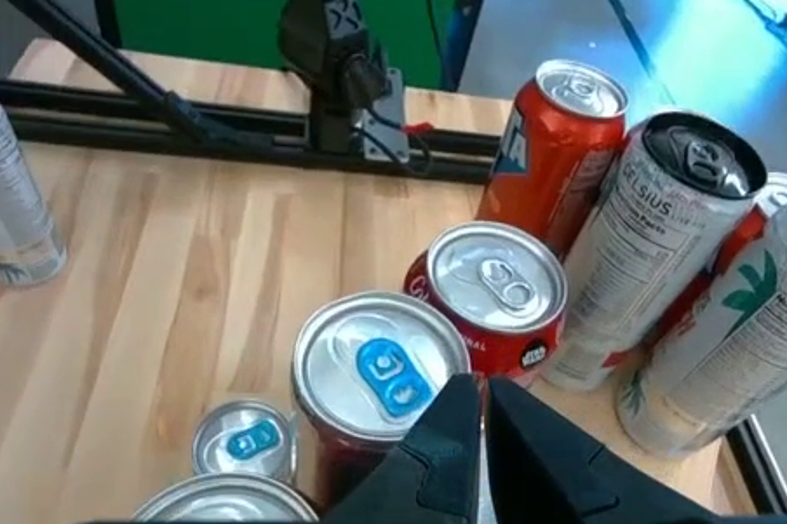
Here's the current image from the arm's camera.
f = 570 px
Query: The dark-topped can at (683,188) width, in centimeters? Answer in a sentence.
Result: The real width of the dark-topped can at (683,188) is roughly 5.1 centimeters.
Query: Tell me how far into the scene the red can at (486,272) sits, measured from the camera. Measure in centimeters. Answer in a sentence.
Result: The camera sees the red can at (486,272) at a depth of 21.4 centimeters.
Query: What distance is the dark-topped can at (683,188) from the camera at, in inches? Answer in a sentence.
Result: The range from the camera to the dark-topped can at (683,188) is 8.6 inches.
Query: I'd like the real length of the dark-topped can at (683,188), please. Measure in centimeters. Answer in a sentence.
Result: Taking its longest dimension, the dark-topped can at (683,188) measures about 15.7 centimeters.
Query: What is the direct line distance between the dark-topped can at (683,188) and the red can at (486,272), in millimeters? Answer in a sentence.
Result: Measured in 3D, the distance from the dark-topped can at (683,188) to the red can at (486,272) is 84 millimeters.
